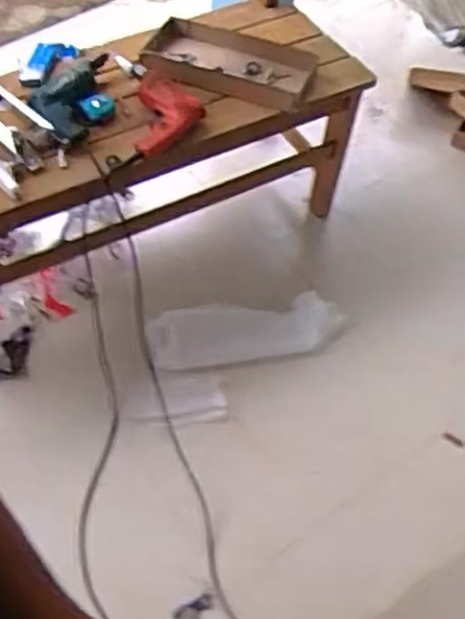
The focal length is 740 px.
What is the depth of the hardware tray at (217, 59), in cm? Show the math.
Opposite edges: (147, 40), (311, 88)
Real size ≈ 37.5 cm
Apparent size = √((311 - 147)² + (88 - 40)²) = 171 px
Depth = focal length · real size / apparent size = 740 · 37.5 / 171 = 162.3 cm
